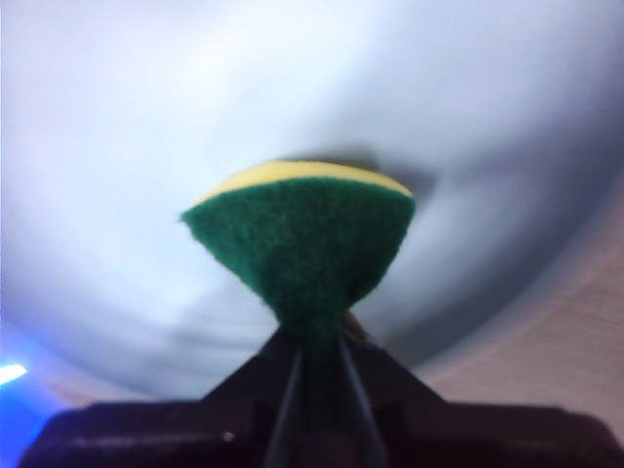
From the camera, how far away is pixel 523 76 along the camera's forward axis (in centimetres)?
14.4

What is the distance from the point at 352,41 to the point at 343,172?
43 millimetres

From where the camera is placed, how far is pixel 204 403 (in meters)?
0.059

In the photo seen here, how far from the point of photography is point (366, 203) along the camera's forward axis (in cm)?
12.7

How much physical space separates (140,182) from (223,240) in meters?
0.051

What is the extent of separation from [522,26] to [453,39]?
20 mm

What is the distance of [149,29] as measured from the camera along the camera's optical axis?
0.141 meters

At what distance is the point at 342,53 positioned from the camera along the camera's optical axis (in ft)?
0.484

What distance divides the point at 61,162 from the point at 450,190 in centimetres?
13.8

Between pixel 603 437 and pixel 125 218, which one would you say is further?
pixel 125 218

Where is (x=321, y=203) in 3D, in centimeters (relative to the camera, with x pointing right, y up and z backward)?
(0.0, 0.8, -12.3)

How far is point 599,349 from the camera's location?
216 mm

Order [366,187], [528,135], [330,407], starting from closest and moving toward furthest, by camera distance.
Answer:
1. [330,407]
2. [366,187]
3. [528,135]

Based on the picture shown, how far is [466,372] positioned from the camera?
22.0cm

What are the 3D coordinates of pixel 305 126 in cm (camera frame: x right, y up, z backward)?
(-0.5, 3.8, -15.7)

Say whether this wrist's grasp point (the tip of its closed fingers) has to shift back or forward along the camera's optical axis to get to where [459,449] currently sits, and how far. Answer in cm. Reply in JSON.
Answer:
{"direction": "back", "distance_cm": 6.9}

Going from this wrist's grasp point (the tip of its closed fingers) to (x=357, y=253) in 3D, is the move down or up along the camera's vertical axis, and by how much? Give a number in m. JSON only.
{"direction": "up", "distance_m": 0.024}

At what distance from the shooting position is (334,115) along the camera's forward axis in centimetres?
15.6

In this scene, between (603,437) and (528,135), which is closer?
(603,437)

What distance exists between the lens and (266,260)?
12.0 cm

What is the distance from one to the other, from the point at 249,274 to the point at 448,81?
0.094 meters

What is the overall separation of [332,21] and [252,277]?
0.282 ft

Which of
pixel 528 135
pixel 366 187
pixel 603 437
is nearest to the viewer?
pixel 603 437

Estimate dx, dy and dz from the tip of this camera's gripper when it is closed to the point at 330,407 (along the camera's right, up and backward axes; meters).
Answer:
(0.002, -0.013, 0.016)

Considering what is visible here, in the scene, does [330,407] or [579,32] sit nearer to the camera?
[330,407]

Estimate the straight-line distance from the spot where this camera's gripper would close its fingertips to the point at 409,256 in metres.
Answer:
0.065

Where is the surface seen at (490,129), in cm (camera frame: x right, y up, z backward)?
(5.9, 3.6, -15.3)
